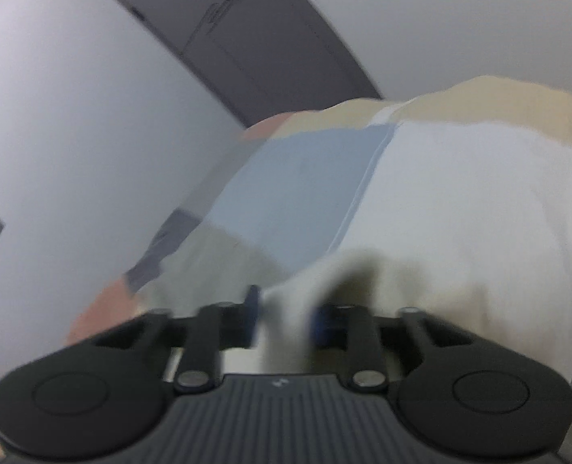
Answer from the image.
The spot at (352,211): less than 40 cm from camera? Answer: yes
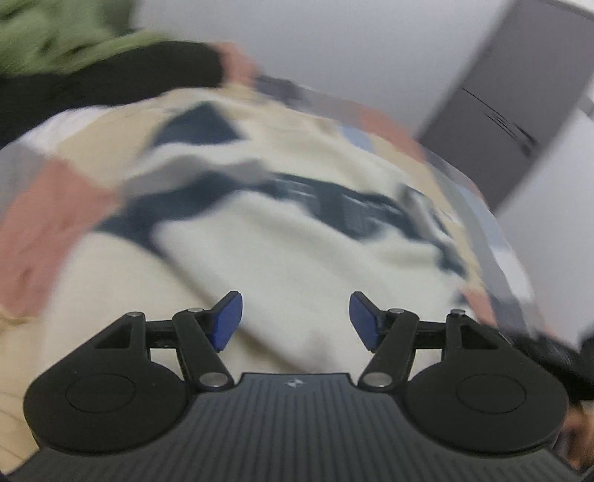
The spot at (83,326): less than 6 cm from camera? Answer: no
